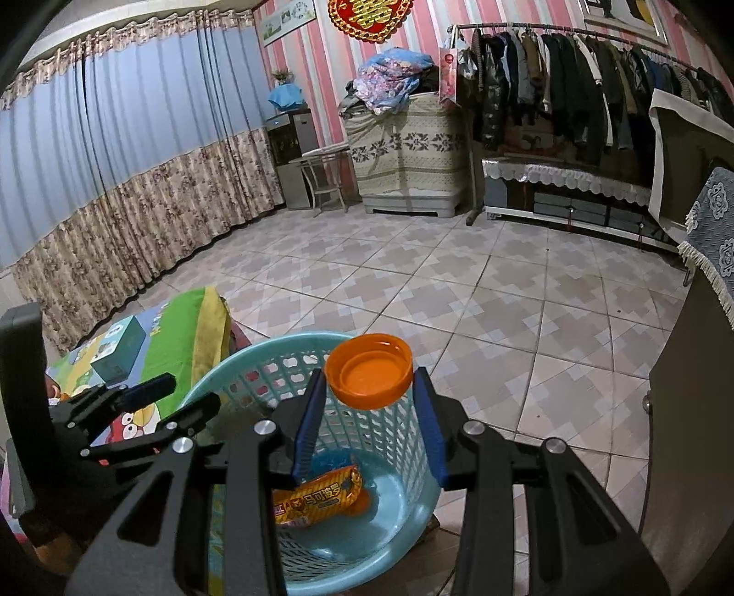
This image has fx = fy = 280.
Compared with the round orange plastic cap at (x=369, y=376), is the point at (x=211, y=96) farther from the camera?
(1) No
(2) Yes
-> (2)
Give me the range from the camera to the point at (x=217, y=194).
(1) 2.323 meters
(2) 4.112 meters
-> (1)
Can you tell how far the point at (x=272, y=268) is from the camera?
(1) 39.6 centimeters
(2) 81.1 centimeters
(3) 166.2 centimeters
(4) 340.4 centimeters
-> (3)
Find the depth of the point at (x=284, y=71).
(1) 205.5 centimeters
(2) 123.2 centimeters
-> (1)
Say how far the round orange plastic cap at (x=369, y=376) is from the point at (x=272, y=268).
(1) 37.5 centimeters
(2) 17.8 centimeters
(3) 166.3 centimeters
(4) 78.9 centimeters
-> (3)
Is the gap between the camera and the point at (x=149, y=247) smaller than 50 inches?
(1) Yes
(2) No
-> (2)
